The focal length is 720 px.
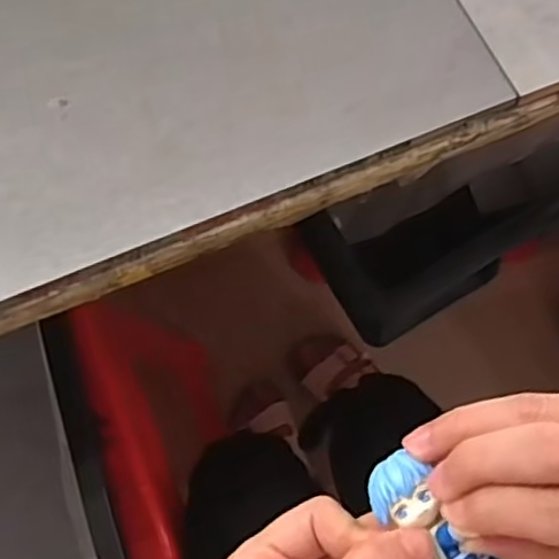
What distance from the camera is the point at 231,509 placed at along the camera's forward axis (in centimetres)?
90.9

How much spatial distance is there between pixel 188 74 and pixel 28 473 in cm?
38.9

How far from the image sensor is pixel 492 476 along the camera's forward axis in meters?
0.22

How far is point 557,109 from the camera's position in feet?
1.18

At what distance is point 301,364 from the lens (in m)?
1.04

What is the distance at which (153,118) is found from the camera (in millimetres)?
362

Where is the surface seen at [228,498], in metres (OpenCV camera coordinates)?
(-0.061, 0.270, 0.913)

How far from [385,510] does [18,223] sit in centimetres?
21.5

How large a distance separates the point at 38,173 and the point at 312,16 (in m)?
0.16

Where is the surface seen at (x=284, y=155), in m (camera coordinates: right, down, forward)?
(0.003, -0.061, 0.352)

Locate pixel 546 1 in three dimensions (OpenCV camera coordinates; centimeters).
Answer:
(14.1, -14.6, 36.7)

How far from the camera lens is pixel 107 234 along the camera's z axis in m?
0.34

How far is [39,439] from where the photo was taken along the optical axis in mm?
614

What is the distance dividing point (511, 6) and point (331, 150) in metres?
0.13

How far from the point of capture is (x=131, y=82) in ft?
1.21

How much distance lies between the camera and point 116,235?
34.1cm
